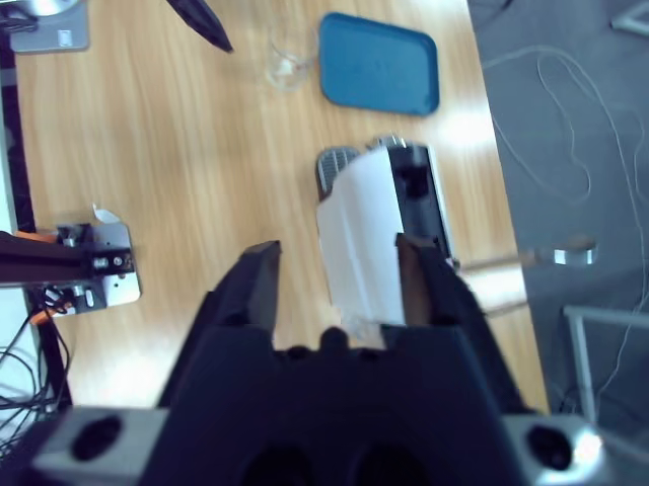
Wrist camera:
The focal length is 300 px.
pixel x=494, y=291 camera depth (inches) ... 23.9
camera depth of pixel x=150, y=110 (inches) ... 17.2
pixel x=362, y=132 distance to camera (inches) ... 21.2
nearest to cam (pixel x=306, y=117|pixel x=148, y=177) ... pixel x=148, y=177
distance camera to pixel x=305, y=268 (inches) ... 19.5
pixel x=100, y=113 distance from viewpoint (inches) ... 16.4
